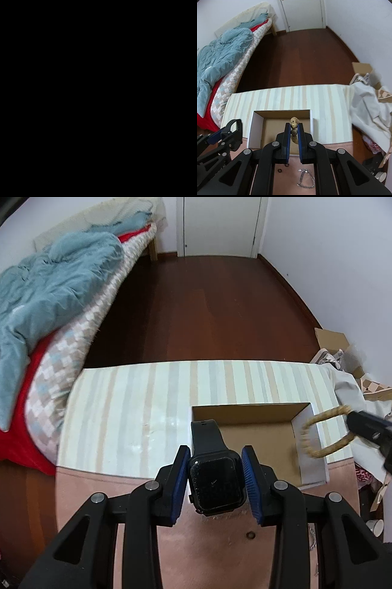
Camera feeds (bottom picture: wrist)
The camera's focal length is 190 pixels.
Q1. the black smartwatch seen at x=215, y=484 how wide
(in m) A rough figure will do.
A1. about 0.03m

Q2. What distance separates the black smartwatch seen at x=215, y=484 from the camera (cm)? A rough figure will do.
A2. about 10cm

